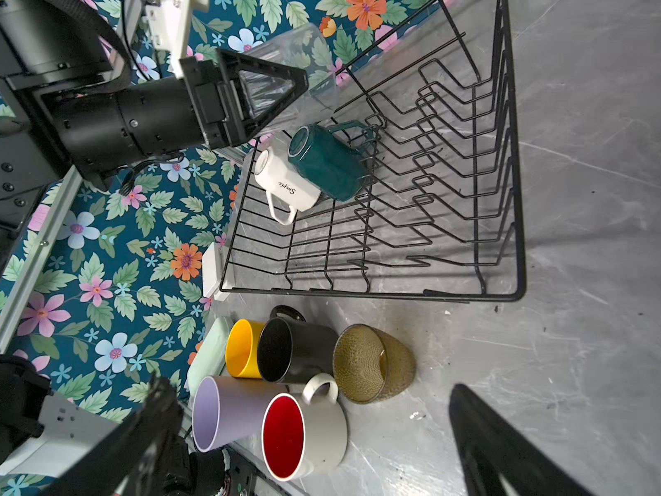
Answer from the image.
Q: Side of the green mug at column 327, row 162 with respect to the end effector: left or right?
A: Right.
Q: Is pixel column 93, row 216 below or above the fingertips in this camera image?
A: Above.
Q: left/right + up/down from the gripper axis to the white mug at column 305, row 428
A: Left 0.2 in; down 9.1 in.
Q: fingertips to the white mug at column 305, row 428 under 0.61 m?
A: Yes.
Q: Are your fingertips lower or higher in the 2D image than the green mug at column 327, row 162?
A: Lower.
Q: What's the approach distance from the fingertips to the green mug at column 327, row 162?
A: Around 13.4 in.
